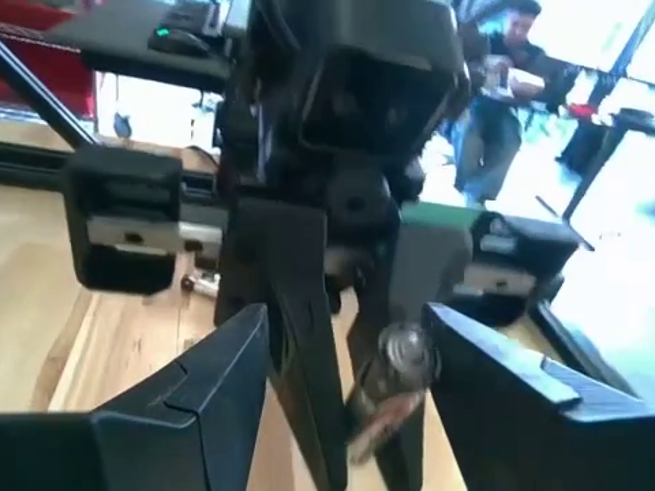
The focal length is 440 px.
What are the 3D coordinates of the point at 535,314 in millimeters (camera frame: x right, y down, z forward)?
(256, 85, 554)

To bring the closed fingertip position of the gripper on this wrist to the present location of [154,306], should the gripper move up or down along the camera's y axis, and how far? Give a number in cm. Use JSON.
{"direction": "down", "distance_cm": 3.9}

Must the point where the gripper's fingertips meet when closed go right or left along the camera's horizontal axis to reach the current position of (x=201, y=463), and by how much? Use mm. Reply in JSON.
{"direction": "left", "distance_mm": 22}

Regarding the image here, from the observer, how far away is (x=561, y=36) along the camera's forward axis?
10.738ft

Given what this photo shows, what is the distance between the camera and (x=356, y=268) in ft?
0.539

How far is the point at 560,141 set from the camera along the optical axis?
353.2 centimetres

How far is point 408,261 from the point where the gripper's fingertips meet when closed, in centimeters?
4.1

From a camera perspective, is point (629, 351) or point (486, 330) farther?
point (629, 351)

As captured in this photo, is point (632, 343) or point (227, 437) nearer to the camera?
point (227, 437)

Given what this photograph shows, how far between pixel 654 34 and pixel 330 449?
4.338 meters

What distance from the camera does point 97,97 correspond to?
2.015 metres

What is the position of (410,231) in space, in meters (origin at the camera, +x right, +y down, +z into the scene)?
(0.027, -0.005, 0.145)

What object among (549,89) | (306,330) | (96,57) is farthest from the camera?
(549,89)

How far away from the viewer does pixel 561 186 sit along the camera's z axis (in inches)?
141.00

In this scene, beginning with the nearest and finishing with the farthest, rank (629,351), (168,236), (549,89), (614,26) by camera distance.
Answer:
(168,236)
(629,351)
(549,89)
(614,26)

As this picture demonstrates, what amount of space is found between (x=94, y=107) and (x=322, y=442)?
2279mm

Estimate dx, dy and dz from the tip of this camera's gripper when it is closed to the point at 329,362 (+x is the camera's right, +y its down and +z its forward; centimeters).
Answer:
(-0.5, 1.3, 1.0)

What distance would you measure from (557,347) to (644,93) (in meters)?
3.945

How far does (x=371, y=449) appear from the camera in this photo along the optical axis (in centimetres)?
11.5

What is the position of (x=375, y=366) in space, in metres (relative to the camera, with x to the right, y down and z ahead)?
(0.011, 0.029, 0.106)

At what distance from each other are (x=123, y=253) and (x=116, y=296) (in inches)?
10.67

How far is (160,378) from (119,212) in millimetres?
93

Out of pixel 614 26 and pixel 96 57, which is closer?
pixel 96 57

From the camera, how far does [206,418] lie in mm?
60

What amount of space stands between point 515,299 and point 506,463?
0.131 meters

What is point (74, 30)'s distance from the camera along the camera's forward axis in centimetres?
86.3

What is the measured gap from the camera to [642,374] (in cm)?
204.0
